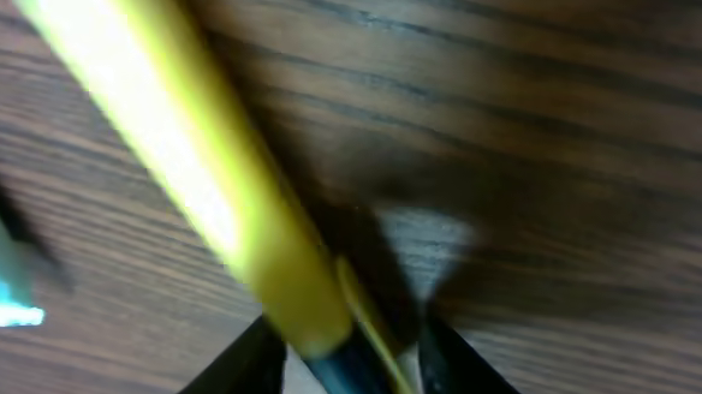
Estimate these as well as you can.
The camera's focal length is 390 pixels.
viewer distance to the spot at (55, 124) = 9.7 centimetres.
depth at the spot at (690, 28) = 5.5 centimetres.
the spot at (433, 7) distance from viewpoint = 6.2 centimetres.
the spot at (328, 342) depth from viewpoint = 8.5 centimetres.
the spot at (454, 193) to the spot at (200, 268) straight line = 7.4 centimetres.
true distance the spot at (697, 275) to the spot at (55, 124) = 14.6 centimetres.
